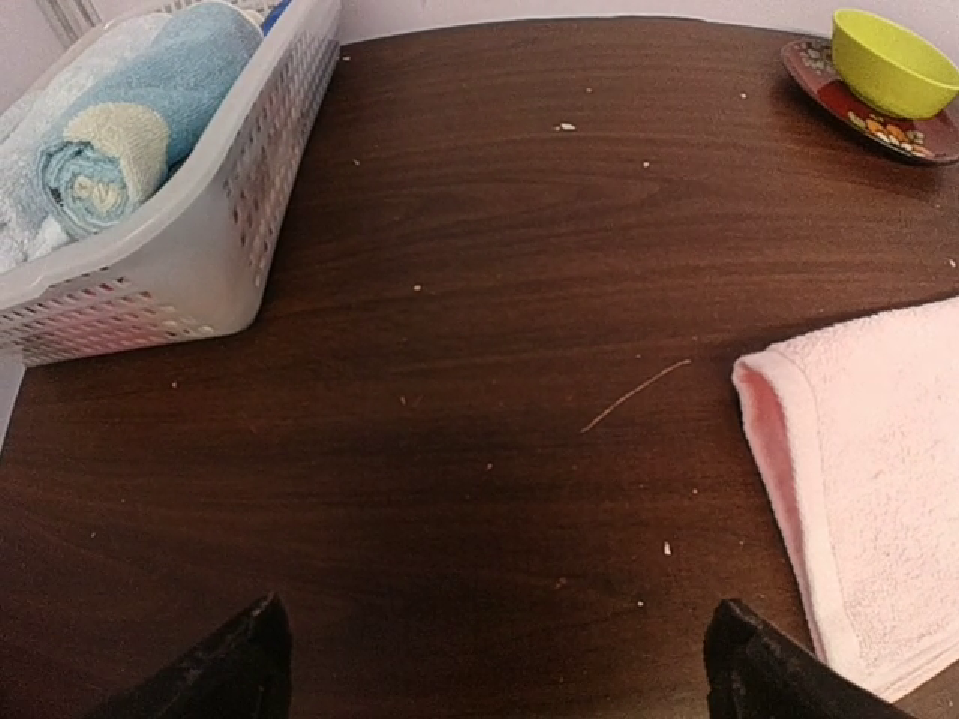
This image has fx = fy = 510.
Q1. Where should a robot be, left or right of the plate @ (817, 71), to pull it away from the side edge of the picture it's nearest?
A1. Left.

Q2. Of right or left, which half of the picture contains the part of the white basket @ (177, 273)?
A2. Left.

